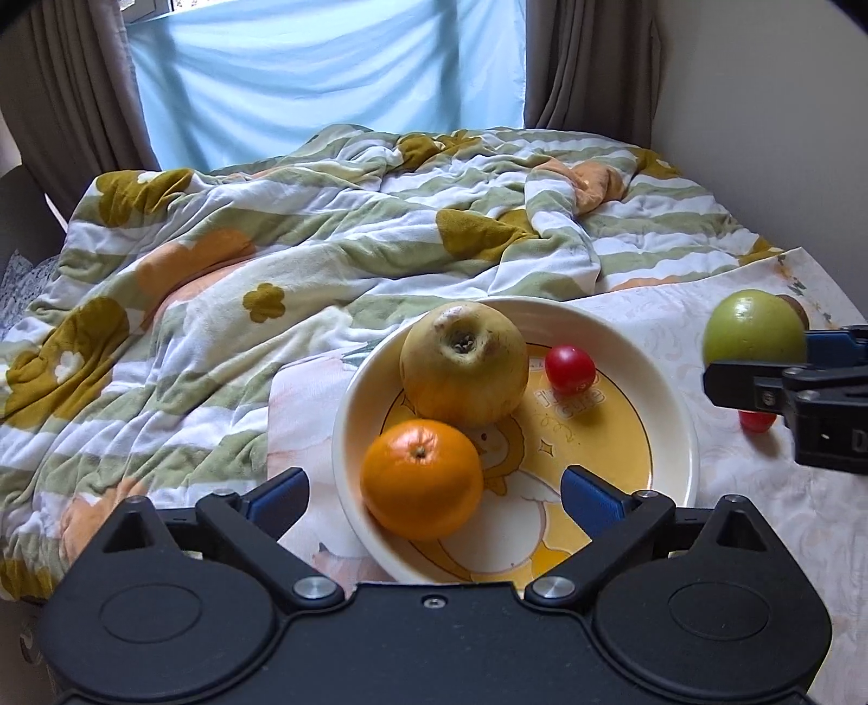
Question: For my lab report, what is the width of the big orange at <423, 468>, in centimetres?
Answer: About 5.5 cm across.

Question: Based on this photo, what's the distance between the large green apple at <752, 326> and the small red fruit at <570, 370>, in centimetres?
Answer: Somewhere around 11.9 cm.

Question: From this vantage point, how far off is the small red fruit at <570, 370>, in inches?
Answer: That's 9.1 in.

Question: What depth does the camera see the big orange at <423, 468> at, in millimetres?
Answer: The big orange at <423, 468> sits about 169 mm away.

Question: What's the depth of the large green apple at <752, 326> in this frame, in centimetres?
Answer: Roughly 12.2 cm from the viewpoint.

